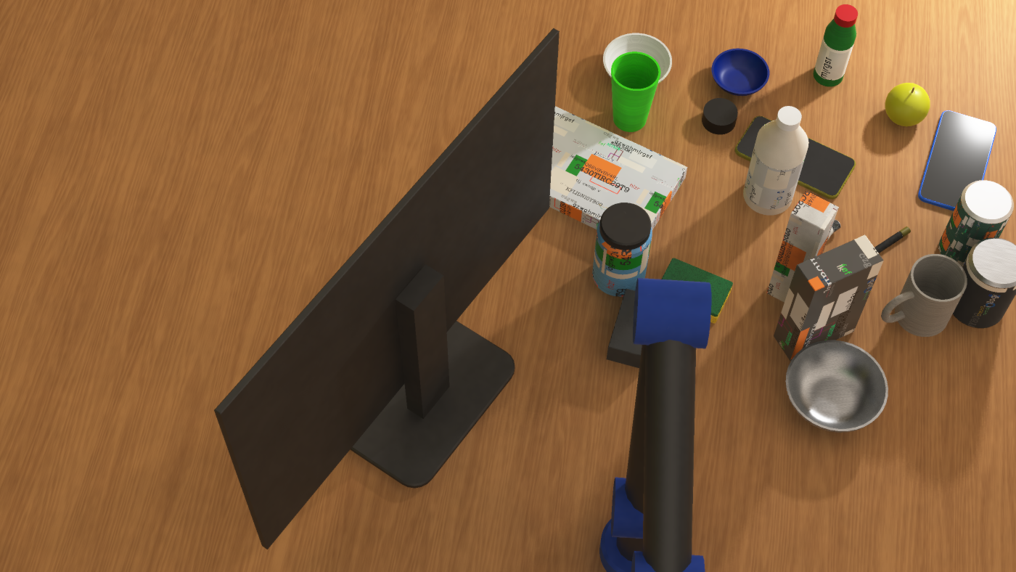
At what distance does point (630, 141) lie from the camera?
6.888 feet

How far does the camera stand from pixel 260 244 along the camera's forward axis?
2041 mm

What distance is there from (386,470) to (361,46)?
26.37 inches

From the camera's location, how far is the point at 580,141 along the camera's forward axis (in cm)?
209.9

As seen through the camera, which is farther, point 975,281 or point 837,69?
point 837,69

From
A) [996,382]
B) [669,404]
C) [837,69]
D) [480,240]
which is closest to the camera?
[669,404]

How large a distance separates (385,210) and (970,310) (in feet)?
2.538

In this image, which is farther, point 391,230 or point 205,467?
point 205,467

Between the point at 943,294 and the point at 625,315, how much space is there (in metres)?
0.418

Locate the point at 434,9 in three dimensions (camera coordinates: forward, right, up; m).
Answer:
(2.250, -0.108, 0.404)

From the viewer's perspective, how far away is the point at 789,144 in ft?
6.409

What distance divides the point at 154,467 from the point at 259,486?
0.304m

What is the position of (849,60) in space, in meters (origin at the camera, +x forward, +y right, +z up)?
(2.209, 0.491, 0.324)

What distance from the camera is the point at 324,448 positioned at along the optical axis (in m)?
1.733

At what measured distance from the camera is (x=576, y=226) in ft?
6.758

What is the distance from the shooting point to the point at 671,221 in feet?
6.776

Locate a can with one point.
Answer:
(976, 218)

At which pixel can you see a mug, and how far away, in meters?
(924, 308), 1.925 meters

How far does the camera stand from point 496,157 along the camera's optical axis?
172.3 centimetres
